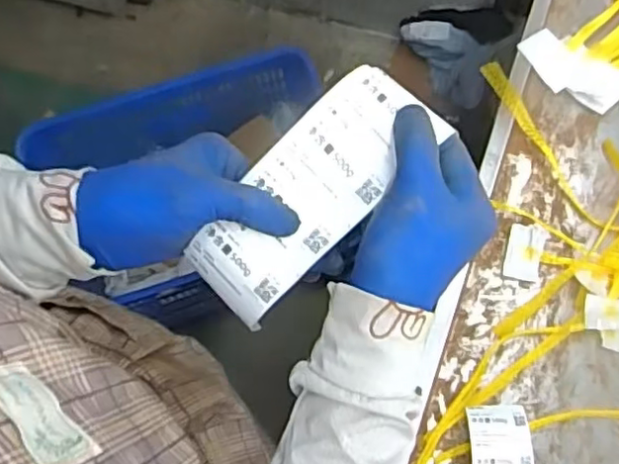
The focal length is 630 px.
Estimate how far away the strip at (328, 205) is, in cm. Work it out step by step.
Edge pixels: (410, 93), (214, 293)
Physical span: about 16.2 cm
Span in the image = sqrt((410 - 214)^2 + (293 - 93)^2) = 280 px
Depth = focal length * physical span / span in the image = 630 * 16.2 / 280 = 36.5 cm
